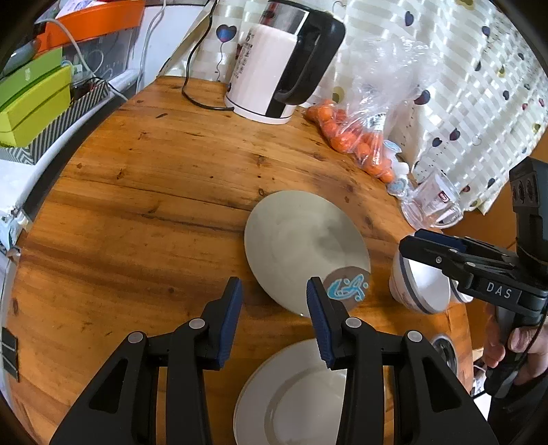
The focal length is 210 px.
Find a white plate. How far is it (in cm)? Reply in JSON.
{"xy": [297, 237], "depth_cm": 22.4}
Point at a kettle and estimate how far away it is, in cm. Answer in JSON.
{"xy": [286, 54], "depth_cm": 24.3}
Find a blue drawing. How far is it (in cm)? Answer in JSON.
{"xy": [351, 289], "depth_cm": 20.4}
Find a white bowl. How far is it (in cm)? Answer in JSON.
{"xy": [427, 280], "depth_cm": 23.8}
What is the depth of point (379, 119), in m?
0.339
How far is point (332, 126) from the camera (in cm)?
37.5
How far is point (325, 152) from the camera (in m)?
0.374
